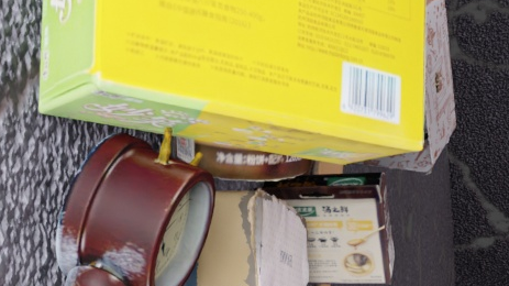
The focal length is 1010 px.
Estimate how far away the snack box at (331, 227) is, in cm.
92.3
